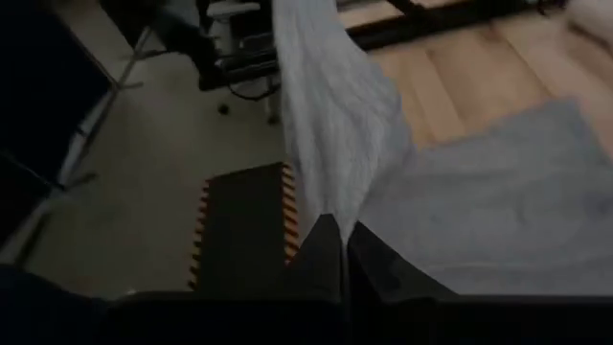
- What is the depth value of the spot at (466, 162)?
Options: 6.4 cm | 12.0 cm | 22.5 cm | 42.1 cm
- 42.1 cm
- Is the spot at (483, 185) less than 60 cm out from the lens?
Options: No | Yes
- Yes
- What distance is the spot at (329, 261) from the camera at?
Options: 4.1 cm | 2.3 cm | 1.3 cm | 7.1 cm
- 7.1 cm
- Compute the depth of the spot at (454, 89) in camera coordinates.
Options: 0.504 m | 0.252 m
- 0.504 m
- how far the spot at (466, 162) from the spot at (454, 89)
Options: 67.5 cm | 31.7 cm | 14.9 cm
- 14.9 cm
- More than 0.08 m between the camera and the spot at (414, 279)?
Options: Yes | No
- No
